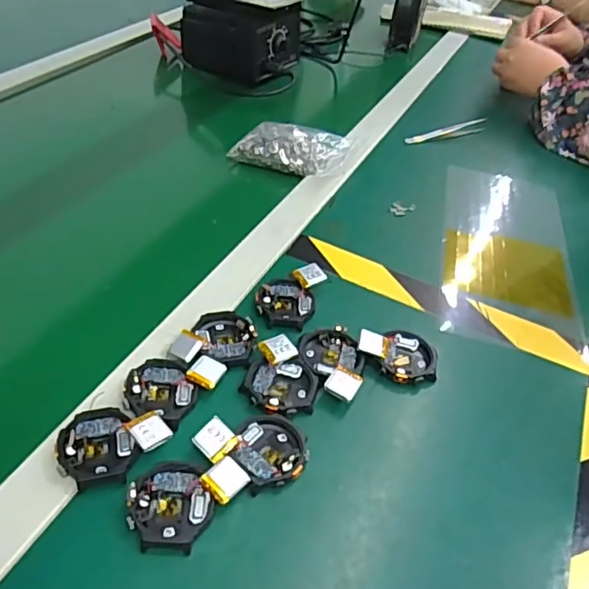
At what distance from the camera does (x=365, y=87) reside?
3.614 feet

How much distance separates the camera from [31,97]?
85.7 centimetres

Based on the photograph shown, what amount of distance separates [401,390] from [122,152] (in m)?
0.718

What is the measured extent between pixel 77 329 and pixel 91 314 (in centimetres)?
3.4

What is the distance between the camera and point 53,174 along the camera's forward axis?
0.898 metres

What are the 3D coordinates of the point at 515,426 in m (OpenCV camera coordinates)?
(0.160, 0.096, 0.412)

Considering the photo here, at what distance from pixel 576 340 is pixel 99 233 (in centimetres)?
75.0

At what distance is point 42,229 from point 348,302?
1.994 ft

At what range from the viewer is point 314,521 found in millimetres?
344

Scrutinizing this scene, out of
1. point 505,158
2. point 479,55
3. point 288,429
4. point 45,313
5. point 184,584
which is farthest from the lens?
point 479,55

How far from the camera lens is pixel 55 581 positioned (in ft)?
0.980

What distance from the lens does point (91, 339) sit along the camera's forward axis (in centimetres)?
93.7

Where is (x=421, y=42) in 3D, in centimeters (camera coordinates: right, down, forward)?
(25.3, -50.3, 113.1)

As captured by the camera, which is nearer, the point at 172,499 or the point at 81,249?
the point at 172,499

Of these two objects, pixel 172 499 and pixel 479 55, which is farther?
pixel 479 55

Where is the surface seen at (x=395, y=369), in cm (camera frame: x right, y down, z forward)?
(7.5, 5.6, 42.5)

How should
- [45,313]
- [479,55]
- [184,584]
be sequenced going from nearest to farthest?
[184,584] → [45,313] → [479,55]

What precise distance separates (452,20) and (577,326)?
98.2 centimetres

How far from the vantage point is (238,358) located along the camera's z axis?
419 mm

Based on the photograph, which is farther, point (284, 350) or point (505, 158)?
point (505, 158)

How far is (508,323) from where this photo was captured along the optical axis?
0.494 metres

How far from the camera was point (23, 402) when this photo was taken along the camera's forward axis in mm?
842

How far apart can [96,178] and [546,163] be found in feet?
2.268
